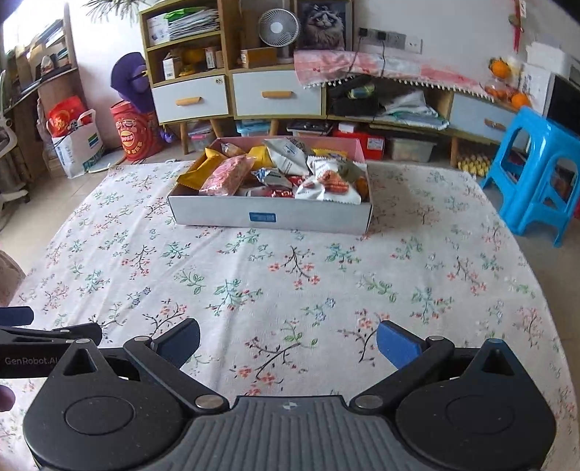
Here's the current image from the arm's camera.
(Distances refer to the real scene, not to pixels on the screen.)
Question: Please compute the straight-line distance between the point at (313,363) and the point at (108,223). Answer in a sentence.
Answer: It's about 387 mm.

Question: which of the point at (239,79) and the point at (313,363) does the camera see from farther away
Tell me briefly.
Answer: The point at (239,79).

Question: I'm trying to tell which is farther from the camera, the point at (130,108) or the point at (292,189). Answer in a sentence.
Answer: That would be the point at (130,108).

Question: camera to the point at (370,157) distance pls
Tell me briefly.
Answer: Close to 1149 mm.

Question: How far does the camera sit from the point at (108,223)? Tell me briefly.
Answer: Maybe 379 mm.

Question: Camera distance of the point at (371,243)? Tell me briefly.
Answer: 314 mm, roughly.

